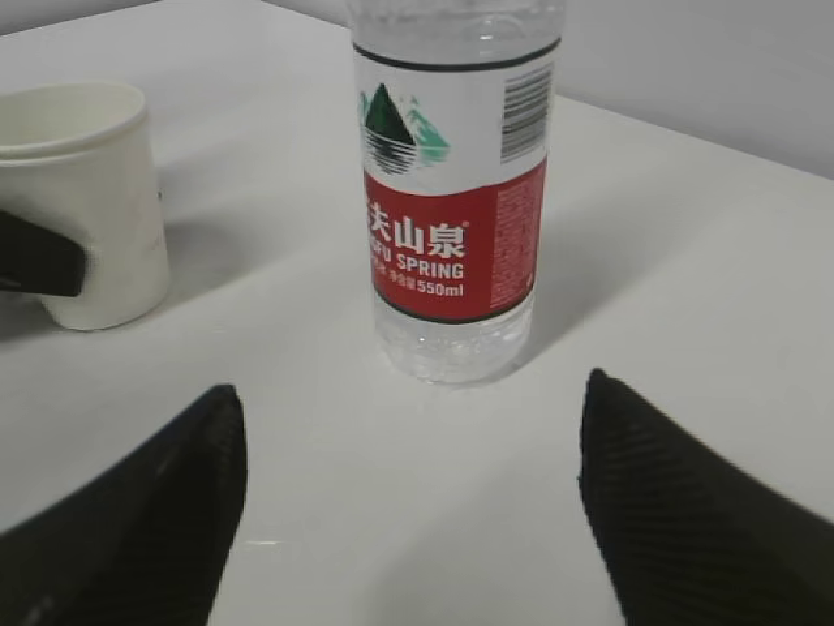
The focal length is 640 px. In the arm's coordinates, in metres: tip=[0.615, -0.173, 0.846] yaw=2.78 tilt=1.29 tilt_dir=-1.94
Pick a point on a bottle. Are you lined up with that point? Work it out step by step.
Bottle: pixel (455, 183)
Spot straight below the gripper: (402, 617)
Offset right in the picture ≈ 0.014 m
Offset up in the picture ≈ 0.094 m
Picture right, in the arm's axes = (cos(yaw), sin(yaw)) = (cos(2.78), sin(2.78)) = (-0.935, 0.354)
Picture up, in the arm's axes = (-sin(yaw), cos(yaw)) = (-0.354, -0.935)
Move = offset right · picture right + offset up · picture up = 0.014 · (-0.935, 0.354) + 0.094 · (-0.354, -0.935) = (-0.046, -0.083) m
Target = tip + move = (0.615, -0.173) + (-0.046, -0.083) = (0.569, -0.256) m
Length of the move = √((-0.046)² + (-0.083)²) = 0.095 m
Lined up (within 0.02 m)? 0.095 ≥ 0.02, so no
